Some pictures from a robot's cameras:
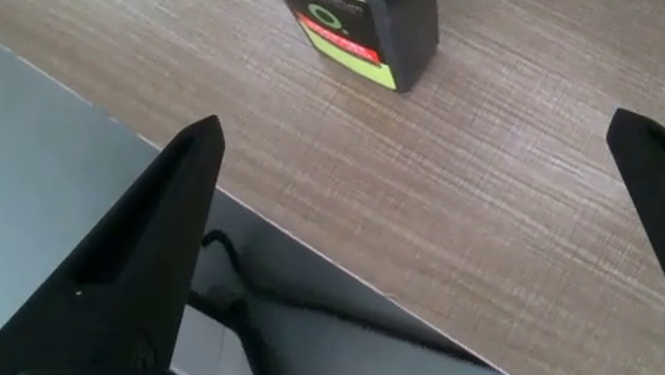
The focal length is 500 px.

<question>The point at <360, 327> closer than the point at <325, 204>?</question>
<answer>No</answer>
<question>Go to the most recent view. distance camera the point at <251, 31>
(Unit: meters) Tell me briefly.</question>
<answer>Roughly 0.276 m.</answer>
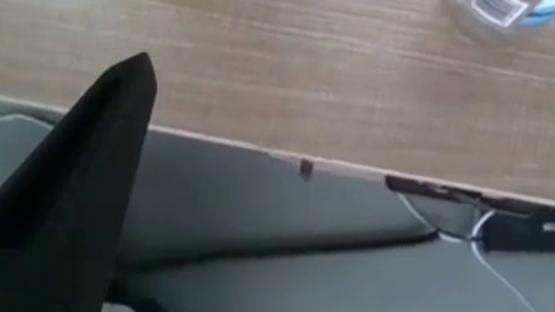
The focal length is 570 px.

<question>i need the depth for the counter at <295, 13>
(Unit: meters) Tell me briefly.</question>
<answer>Maybe 0.309 m.</answer>
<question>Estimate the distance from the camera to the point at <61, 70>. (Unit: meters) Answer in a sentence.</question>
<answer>That's 0.318 m.</answer>
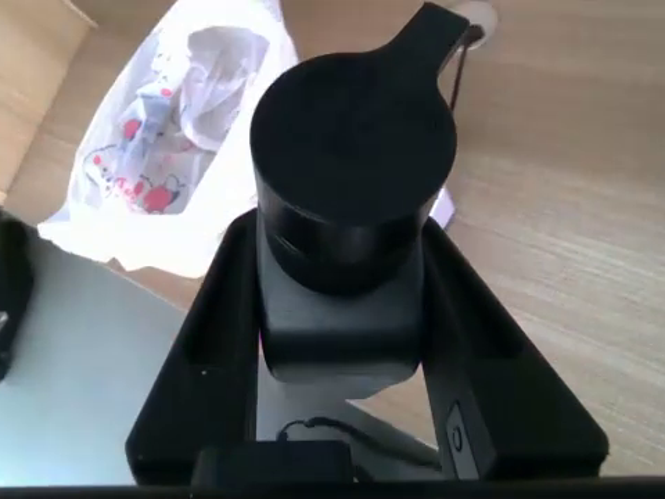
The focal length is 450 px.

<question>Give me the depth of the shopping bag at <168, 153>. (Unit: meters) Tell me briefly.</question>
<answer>Close to 0.548 m.</answer>
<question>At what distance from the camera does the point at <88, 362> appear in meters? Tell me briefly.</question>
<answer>1.351 m, roughly.</answer>
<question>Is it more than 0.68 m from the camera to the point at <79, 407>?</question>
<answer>Yes</answer>
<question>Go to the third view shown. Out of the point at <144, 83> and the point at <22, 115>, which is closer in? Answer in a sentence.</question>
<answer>The point at <144, 83> sits closer.</answer>
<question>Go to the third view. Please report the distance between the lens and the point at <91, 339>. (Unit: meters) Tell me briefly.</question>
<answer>Roughly 1.364 m from the viewpoint.</answer>
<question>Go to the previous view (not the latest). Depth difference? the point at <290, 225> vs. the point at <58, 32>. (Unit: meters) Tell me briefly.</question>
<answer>Just about 0.715 m.</answer>
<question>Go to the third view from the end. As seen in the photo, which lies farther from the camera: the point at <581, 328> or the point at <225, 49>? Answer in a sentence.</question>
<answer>The point at <225, 49> is further.</answer>
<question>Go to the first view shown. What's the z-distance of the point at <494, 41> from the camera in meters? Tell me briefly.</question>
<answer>Maybe 0.244 m.</answer>
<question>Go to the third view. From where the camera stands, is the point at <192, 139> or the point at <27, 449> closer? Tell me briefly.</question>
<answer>The point at <192, 139>, I think.</answer>
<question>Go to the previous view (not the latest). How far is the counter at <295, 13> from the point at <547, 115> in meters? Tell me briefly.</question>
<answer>Around 0.147 m, point to point.</answer>
